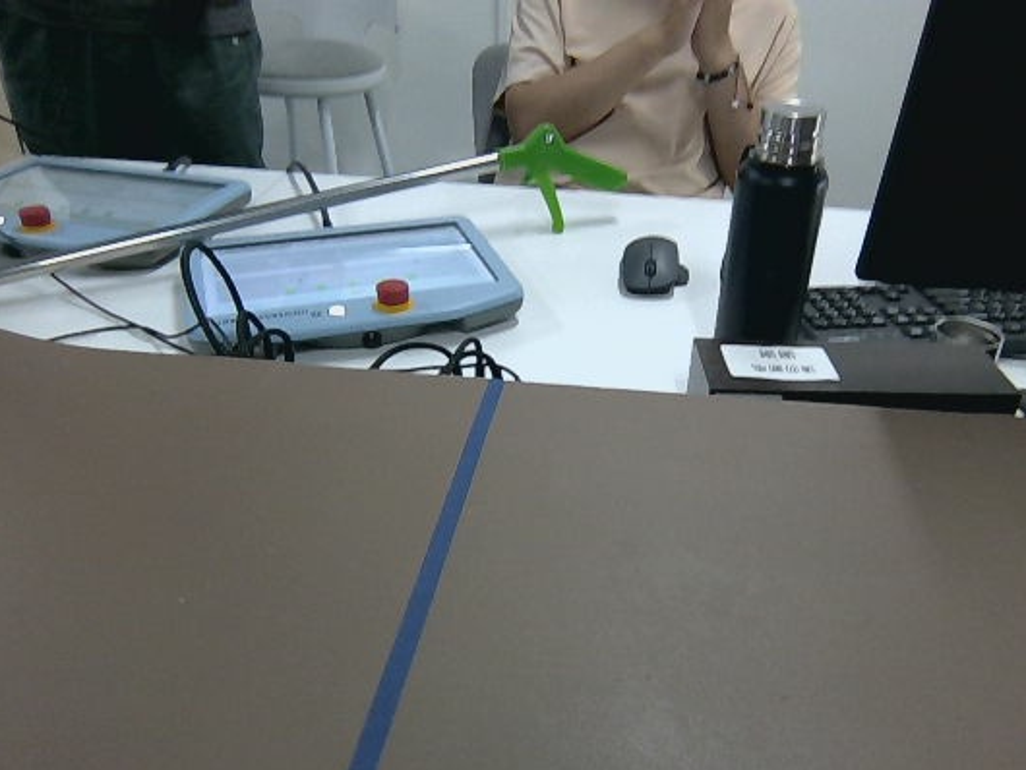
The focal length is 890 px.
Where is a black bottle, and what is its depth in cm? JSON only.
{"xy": [781, 184], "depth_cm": 65.8}
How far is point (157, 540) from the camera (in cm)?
42.0
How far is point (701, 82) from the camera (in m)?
1.34
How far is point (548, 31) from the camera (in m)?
1.41
